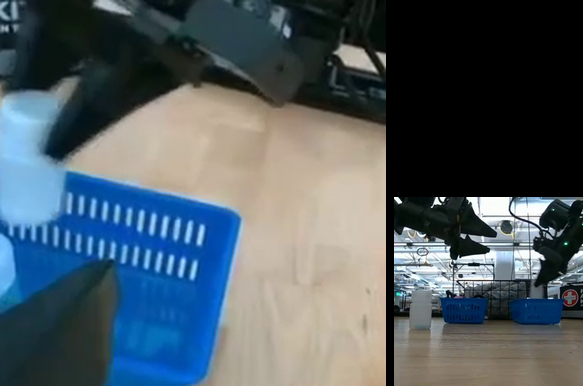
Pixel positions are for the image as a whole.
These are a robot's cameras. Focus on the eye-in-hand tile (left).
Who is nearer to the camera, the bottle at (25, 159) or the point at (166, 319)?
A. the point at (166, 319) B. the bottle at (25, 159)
B. the bottle at (25, 159)
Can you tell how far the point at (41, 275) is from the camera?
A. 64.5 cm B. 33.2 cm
B. 33.2 cm
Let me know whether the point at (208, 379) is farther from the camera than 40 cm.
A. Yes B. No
B. No
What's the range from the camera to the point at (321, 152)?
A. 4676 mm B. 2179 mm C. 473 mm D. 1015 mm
C. 473 mm
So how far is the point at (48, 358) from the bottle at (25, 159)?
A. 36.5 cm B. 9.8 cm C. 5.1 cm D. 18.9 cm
D. 18.9 cm
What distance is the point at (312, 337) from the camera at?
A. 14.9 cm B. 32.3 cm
B. 32.3 cm
